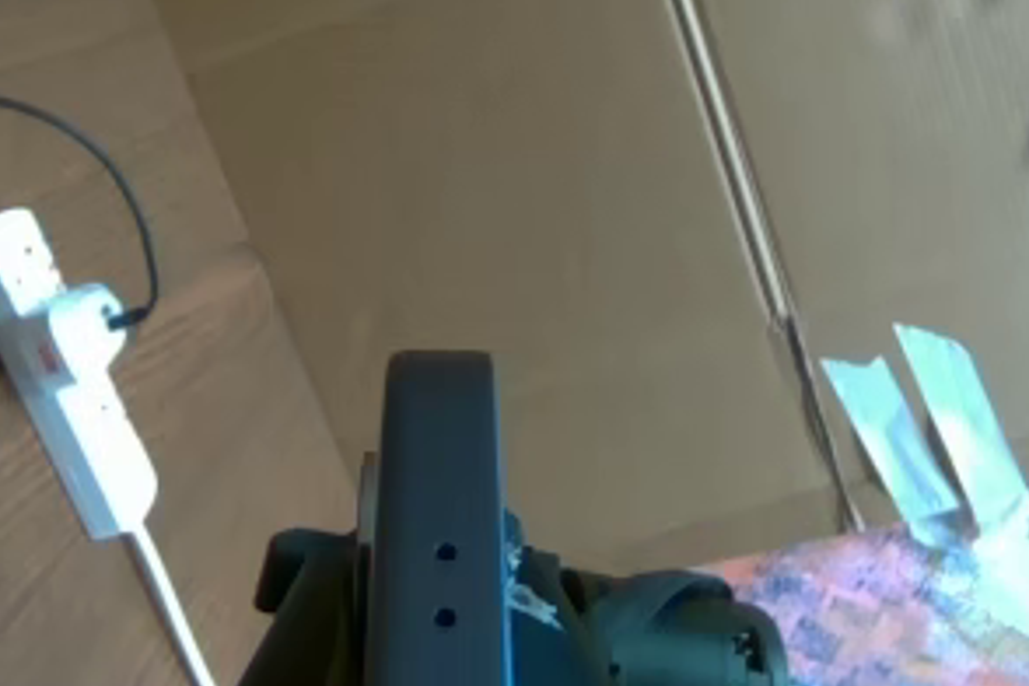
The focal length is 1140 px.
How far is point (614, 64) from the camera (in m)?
0.961
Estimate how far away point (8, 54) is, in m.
0.771
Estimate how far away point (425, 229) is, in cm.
102.1
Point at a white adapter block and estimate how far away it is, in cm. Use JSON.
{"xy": [61, 344], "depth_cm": 64.5}
